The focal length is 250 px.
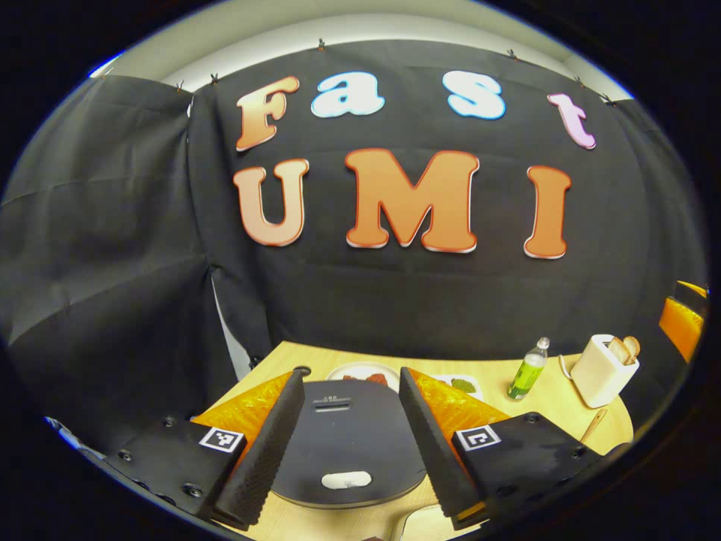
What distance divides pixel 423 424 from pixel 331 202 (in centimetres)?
68.1

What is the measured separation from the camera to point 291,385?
125 millimetres

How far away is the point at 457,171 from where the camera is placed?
1.817 ft

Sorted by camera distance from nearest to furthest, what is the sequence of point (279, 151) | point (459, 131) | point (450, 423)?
point (450, 423) → point (459, 131) → point (279, 151)

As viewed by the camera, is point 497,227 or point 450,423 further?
point 497,227

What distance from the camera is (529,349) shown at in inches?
25.21

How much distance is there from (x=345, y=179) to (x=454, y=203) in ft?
1.03

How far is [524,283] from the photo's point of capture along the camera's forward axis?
0.59 meters

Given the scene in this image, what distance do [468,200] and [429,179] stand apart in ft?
0.40

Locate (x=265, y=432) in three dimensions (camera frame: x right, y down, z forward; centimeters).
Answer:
(-3.9, 7.8, 7.4)

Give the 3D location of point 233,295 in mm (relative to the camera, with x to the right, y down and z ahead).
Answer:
(-577, 130, 984)

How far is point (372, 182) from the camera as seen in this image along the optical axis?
2.043 feet

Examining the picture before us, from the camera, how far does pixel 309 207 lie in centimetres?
70.7

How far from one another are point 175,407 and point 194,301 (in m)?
0.55

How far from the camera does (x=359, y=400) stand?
298mm

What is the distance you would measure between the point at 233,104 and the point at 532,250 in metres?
1.22

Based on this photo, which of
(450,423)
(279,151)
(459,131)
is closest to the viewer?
(450,423)

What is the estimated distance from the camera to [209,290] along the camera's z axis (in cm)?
92.0

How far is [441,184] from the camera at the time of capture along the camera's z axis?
0.57 metres

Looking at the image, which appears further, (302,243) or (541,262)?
(302,243)

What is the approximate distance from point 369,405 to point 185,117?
134.1cm

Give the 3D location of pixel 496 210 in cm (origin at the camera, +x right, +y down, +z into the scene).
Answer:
(36.8, -18.4, 55.6)

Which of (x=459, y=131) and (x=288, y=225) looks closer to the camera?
(x=459, y=131)
